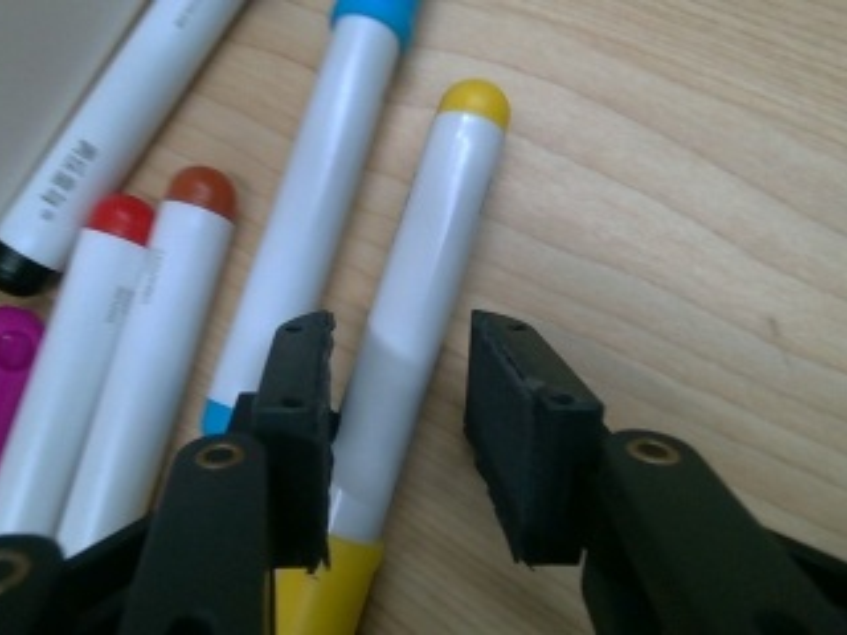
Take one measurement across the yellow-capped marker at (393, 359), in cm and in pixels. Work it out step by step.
Real size ≈ 1.4 cm
Edges: (360, 349), (430, 372)
Size in the image = √((430 - 360)² + (372 - 349)²) = 74 px
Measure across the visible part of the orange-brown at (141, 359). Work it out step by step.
Real size ≈ 1.4 cm
Edges: (116, 352), (186, 374)
Size in the image = √((186 - 116)² + (374 - 352)²) = 73 px
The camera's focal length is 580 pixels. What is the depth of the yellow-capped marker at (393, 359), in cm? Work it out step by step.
Depth = focal length · real size / size in the image = 580 · 1.4 / 74 = 11.0 cm
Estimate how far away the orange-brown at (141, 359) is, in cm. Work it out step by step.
Depth = focal length · real size / size in the image = 580 · 1.4 / 73 = 11.1 cm
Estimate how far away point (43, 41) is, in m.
0.104
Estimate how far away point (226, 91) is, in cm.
13.0
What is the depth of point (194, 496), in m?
0.061
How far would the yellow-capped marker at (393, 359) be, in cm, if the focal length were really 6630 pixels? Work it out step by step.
Depth = focal length · real size / size in the image = 6630 · 1.4 / 74 = 125.4 cm
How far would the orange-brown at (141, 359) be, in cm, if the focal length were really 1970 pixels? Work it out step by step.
Depth = focal length · real size / size in the image = 1970 · 1.4 / 73 = 37.8 cm
